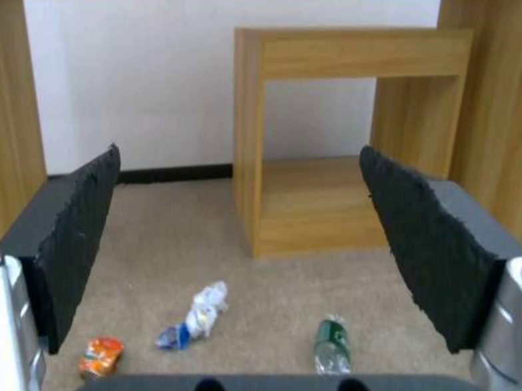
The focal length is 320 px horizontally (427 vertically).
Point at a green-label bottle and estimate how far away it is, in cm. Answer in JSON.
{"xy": [332, 344], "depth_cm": 60.8}
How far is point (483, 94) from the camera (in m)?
0.880
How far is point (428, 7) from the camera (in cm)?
128.0
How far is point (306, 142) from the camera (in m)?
1.349
